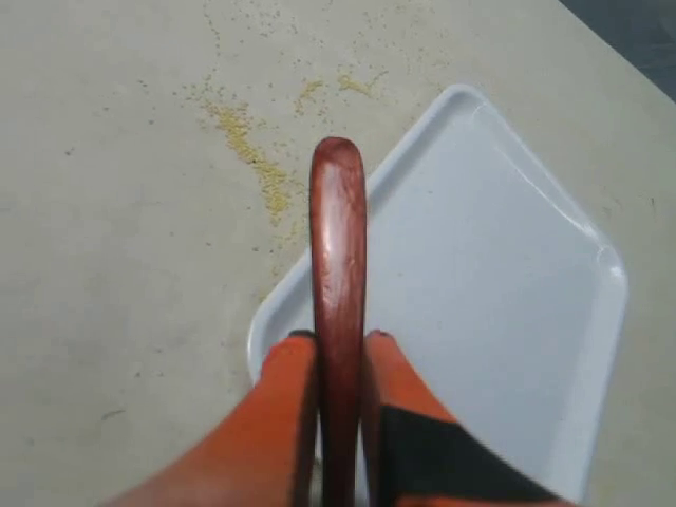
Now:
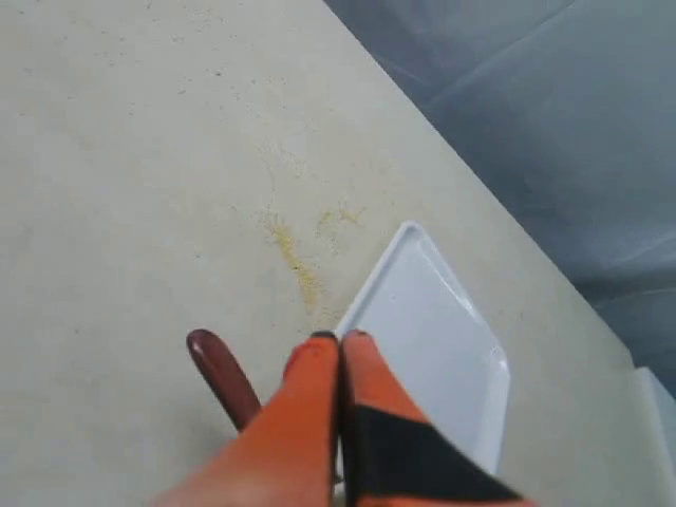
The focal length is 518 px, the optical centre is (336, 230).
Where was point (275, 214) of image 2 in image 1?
[219, 88]
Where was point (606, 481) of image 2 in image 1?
out of view
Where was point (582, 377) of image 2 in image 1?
out of view
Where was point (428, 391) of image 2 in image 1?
[484, 316]
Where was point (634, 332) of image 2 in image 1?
out of view
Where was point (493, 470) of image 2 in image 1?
[593, 419]
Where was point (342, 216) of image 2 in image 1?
[343, 85]
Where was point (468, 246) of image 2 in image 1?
[564, 115]
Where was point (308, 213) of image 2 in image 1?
[281, 84]
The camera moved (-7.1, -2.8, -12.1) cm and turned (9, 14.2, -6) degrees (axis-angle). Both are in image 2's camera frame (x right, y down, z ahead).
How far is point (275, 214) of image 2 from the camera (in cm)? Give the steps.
Same point in image 1: (219, 88)
Lens distortion: small
With the camera's turn undone = (219, 88) rotated by (-9, -14.2, 6) degrees = (92, 145)
Disparity in x = 92 - 275 = -183 px
Pixels from centre = 92 - 336 = -244 px
Depth = (focal length × move right - pixels from centre × move ahead) / disparity = (518 × (-7.1) - (-244) × (-12.1)) / (-183) = (-3677.8 - 2952.4) / (-183) = -6630.2 / (-183) = 36.2 cm
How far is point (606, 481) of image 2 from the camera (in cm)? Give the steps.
Same point in image 1: out of view, so can't triangulate
Depth ≈ 62.2 cm
